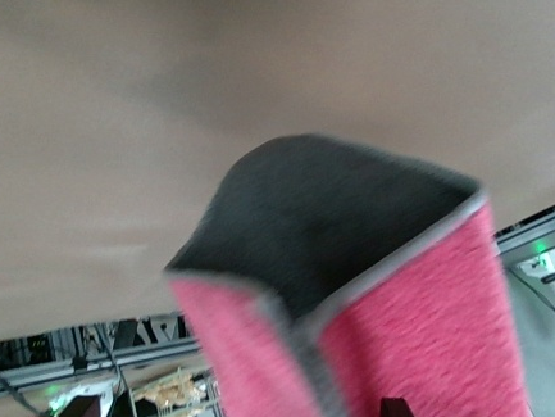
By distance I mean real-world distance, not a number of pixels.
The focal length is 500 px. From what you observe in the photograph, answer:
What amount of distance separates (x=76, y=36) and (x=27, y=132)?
94mm

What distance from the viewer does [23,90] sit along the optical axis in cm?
29.6

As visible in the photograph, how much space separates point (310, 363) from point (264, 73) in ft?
0.82

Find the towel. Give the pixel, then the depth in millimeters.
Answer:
[424,357], 159 millimeters

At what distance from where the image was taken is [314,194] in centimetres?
19.0

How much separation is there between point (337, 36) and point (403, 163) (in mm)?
188

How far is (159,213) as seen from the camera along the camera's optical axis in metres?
0.52

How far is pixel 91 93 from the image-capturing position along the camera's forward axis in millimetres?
317

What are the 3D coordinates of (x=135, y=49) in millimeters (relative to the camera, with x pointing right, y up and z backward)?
(-84, 94, -295)

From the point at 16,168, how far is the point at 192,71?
15.5cm

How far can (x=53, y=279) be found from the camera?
0.59 m

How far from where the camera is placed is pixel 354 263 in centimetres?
17.0

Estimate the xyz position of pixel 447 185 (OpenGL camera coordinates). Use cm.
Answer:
(6.0, 0.8, -17.4)

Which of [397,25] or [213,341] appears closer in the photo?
[213,341]

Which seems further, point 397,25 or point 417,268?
point 397,25

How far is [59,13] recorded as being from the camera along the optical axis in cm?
25.6

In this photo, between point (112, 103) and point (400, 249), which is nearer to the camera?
point (400, 249)

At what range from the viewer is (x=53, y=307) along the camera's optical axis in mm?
695
